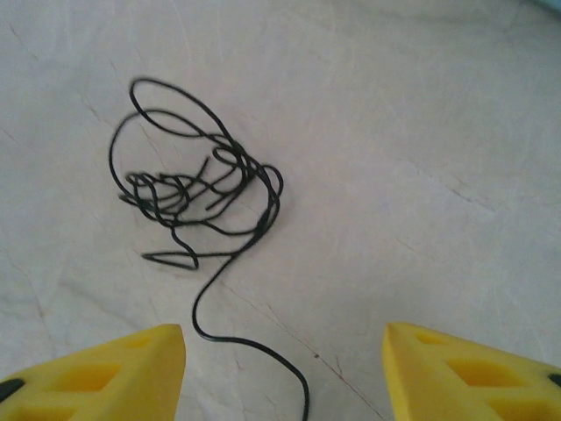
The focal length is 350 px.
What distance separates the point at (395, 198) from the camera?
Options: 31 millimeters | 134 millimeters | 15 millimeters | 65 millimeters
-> 134 millimeters
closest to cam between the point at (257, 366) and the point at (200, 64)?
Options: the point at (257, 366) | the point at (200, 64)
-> the point at (257, 366)
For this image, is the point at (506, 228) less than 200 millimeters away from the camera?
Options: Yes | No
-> Yes
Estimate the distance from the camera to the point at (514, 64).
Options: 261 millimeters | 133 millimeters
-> 133 millimeters
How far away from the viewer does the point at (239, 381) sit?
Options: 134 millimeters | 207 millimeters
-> 134 millimeters
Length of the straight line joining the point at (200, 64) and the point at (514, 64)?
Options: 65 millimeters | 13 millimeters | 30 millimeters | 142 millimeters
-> 142 millimeters
